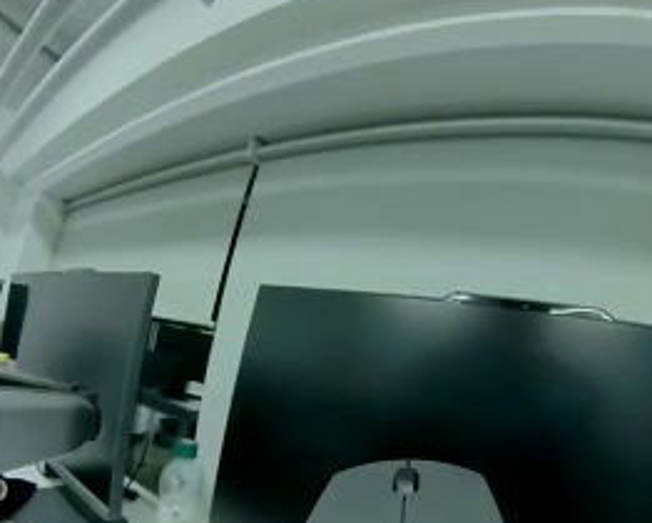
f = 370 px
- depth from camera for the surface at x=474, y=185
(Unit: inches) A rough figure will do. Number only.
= 33
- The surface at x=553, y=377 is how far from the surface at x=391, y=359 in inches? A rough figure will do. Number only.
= 5
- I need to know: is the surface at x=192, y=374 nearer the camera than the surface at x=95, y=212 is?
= yep
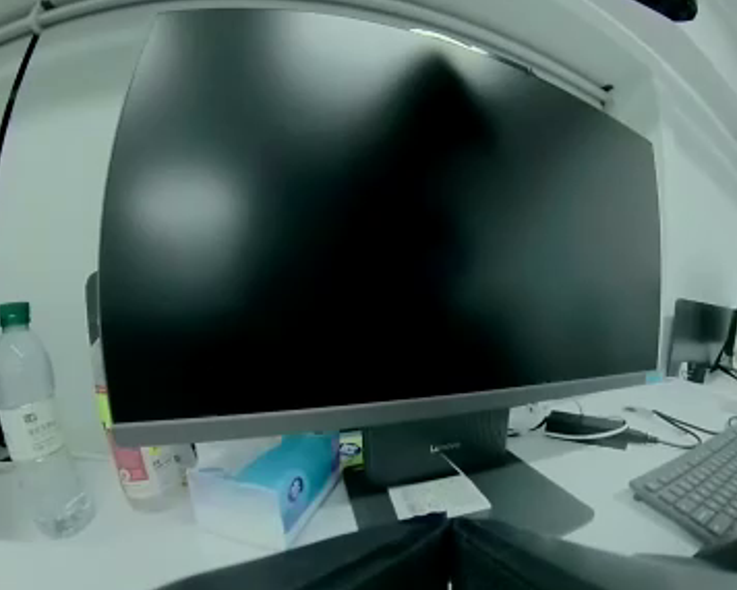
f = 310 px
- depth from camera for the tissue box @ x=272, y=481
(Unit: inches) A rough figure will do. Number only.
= 8
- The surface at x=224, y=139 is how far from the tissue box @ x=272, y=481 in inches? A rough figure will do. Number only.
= 9
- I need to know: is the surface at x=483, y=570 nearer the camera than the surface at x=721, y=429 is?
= yep
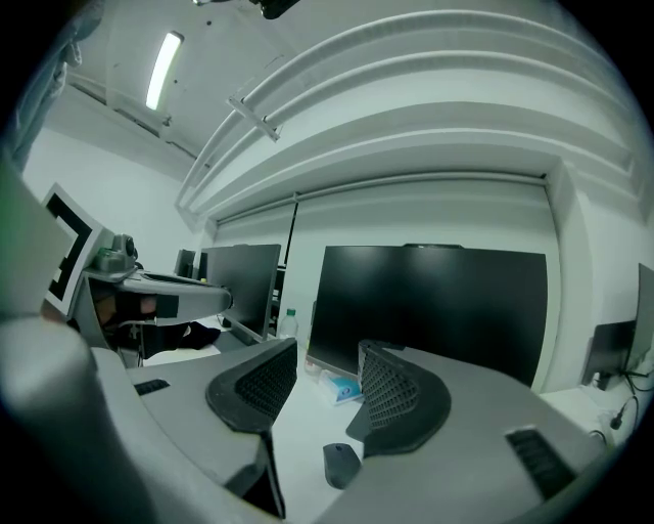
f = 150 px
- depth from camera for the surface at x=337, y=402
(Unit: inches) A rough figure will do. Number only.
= 13
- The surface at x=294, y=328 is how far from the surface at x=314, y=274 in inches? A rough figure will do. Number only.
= 21
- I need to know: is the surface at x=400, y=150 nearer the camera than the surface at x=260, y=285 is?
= nope
